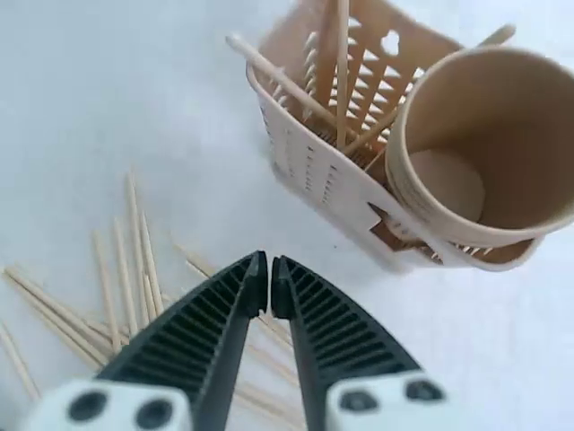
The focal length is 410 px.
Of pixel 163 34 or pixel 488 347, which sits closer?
pixel 488 347

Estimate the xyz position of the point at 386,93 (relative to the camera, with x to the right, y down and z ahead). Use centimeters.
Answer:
(6.3, -7.0, 24.7)

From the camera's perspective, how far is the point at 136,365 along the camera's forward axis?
0.281 feet

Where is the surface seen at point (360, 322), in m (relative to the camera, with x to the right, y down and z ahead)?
(0.019, 0.028, 0.101)

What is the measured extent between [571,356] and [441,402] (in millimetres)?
300

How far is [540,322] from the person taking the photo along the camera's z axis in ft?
1.002

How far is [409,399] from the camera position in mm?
76

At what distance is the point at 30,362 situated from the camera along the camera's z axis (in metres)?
0.325

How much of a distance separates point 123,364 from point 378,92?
0.716ft

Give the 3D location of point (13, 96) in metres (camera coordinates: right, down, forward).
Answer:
(-0.244, -0.102, 0.370)

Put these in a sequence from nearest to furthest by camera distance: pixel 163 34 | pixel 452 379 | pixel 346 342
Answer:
pixel 346 342 → pixel 452 379 → pixel 163 34

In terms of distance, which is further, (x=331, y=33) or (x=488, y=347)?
(x=488, y=347)

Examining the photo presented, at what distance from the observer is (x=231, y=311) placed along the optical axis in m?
0.107

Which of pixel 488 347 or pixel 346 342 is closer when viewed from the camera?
pixel 346 342

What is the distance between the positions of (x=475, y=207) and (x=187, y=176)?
0.725 ft

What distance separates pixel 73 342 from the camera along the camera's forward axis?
324 mm

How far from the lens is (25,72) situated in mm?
374

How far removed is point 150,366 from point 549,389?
0.322 m

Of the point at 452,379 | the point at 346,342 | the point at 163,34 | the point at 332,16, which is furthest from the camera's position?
the point at 163,34

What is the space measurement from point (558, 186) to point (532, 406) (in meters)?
0.207

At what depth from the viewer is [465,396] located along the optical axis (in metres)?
0.299

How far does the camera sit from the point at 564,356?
30.0 centimetres

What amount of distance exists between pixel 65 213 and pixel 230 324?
296mm
